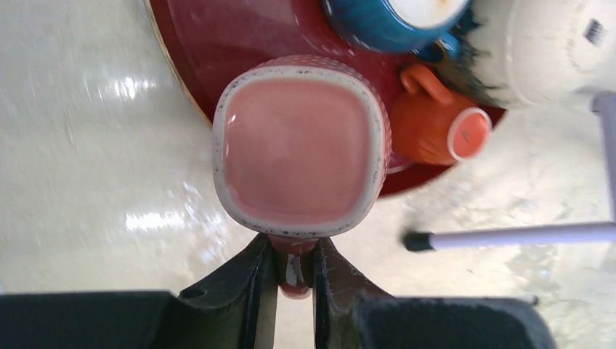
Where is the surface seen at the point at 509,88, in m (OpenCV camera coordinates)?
(0.127, -0.057, 0.199)

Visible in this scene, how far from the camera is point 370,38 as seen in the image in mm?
181

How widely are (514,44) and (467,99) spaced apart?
0.155 feet

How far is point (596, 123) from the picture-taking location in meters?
0.363

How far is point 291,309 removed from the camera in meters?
0.284

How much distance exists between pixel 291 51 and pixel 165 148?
0.344ft

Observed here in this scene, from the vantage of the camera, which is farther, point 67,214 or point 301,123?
point 67,214

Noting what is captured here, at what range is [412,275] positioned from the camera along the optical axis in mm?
329

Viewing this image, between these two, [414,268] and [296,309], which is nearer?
[296,309]

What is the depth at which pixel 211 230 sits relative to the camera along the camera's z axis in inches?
9.10

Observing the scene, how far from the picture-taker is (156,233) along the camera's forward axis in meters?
0.217

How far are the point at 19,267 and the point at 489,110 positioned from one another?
364 mm

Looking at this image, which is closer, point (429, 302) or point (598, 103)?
point (429, 302)

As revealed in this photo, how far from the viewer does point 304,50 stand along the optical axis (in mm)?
212

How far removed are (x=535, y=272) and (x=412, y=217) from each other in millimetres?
255

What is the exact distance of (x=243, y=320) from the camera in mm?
60

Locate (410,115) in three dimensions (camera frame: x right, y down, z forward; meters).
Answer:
(0.073, -0.046, 0.232)

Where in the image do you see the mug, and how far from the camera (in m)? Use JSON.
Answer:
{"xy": [298, 149], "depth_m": 0.088}
